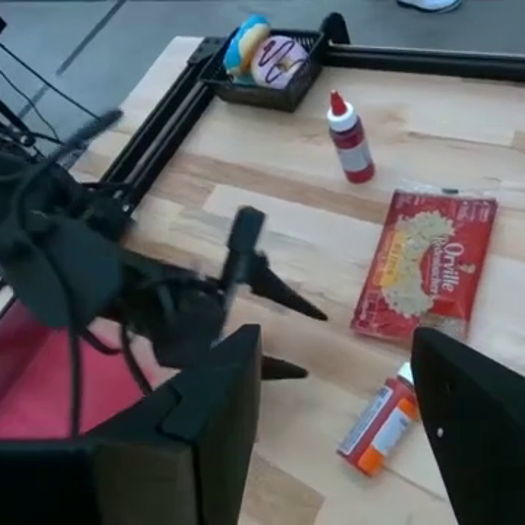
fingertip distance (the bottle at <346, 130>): 0.407 metres.
